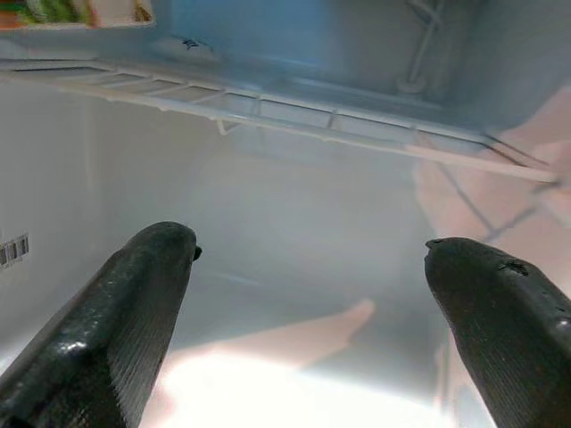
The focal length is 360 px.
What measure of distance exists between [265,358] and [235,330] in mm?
38

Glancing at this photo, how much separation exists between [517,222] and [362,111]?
0.13 m

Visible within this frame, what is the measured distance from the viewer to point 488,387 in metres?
0.08

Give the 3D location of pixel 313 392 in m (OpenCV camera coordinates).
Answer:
(0.022, 0.136, 0.267)

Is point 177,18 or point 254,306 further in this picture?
point 177,18

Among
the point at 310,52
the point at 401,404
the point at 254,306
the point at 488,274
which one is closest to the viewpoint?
the point at 488,274

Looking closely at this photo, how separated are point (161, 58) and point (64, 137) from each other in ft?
0.38

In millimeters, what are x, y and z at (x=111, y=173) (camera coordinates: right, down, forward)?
(-160, -33, 336)

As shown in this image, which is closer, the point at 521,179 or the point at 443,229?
the point at 521,179

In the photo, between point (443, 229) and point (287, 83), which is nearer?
point (443, 229)

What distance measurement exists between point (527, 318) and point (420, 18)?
1.324 ft

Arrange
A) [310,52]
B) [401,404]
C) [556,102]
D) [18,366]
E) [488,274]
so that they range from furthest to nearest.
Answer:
[310,52]
[401,404]
[556,102]
[488,274]
[18,366]

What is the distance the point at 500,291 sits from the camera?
0.07 m

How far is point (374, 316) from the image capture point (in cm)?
33.6

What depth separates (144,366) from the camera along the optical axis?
0.07m

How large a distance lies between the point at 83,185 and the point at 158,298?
30.3 centimetres

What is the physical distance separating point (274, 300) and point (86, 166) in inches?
8.39

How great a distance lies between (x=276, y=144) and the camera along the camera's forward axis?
12.19 inches

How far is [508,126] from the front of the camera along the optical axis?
24.4 centimetres

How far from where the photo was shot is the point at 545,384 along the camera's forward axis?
6.0 cm

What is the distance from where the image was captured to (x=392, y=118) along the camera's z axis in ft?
0.92

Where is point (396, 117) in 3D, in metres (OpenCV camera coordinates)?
(0.088, -0.072, 0.283)

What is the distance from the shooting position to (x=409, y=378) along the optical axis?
0.29 meters
